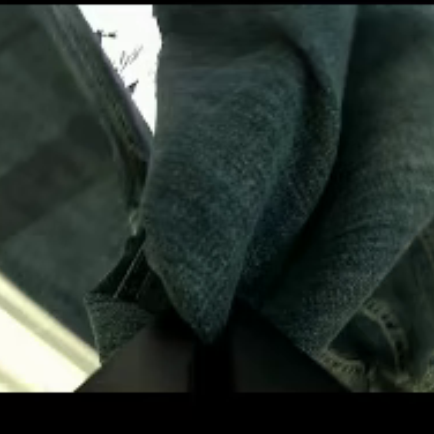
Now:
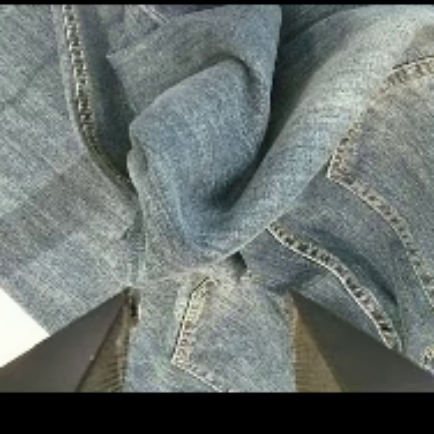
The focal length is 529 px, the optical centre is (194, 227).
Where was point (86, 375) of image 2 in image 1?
on the gripper
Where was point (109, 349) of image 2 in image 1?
on the gripper
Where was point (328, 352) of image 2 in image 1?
on the gripper
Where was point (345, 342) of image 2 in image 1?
on the gripper
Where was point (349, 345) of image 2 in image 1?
on the gripper
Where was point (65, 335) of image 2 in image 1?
on the gripper
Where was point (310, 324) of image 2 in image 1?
on the gripper
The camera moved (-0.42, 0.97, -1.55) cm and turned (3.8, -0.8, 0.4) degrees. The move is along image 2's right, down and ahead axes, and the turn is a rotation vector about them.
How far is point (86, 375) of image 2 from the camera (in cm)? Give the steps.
In image 1: it moves with the camera, so can't triangulate
Depth ~ 11.2 cm
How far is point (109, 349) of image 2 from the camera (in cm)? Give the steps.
In image 1: it moves with the camera, so can't triangulate
Depth ~ 13.1 cm
